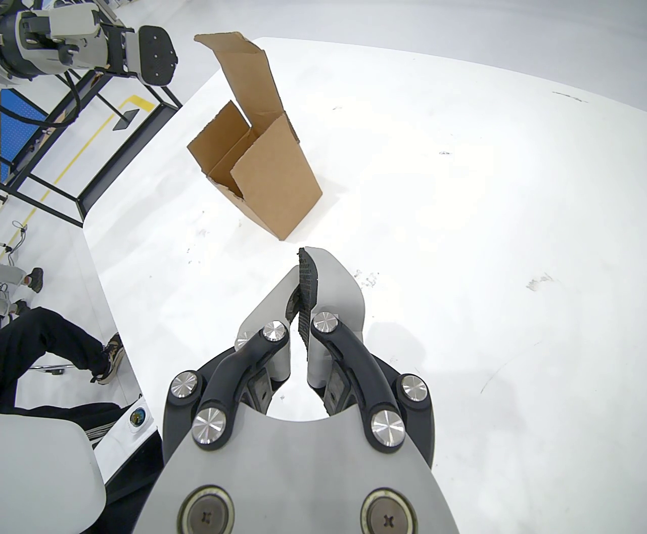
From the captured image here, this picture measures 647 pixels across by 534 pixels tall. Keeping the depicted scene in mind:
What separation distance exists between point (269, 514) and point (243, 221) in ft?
1.077

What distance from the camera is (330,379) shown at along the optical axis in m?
0.083

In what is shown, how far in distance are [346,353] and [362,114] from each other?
0.361m

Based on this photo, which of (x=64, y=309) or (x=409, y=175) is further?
(x=64, y=309)

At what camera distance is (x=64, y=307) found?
1.730 m

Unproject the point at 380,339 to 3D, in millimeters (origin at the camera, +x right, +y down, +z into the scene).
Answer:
(72, 67, 224)

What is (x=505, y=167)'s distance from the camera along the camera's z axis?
23.0 cm

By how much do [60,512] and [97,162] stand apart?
3056 millimetres

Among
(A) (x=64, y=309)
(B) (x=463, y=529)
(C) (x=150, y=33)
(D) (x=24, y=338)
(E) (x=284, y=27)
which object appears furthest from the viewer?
(E) (x=284, y=27)

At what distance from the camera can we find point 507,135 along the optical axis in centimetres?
23.9

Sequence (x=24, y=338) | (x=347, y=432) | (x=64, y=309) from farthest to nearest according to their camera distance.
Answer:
(x=64, y=309), (x=24, y=338), (x=347, y=432)

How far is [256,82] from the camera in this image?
206 millimetres

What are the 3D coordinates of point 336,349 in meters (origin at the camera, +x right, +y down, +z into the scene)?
(0.011, 0.026, 0.077)

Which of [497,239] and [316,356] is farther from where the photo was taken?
[497,239]

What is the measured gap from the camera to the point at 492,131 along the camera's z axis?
0.247 meters

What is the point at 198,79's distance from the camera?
211.7 cm

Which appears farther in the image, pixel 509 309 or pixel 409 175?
pixel 409 175

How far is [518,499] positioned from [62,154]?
4.485 m

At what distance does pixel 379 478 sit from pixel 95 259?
578 millimetres

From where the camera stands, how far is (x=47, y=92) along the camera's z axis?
2462 mm

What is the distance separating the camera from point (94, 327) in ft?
4.970

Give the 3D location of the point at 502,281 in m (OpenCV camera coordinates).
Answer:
(0.176, 0.011, 0.200)

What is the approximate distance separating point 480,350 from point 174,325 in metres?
0.344
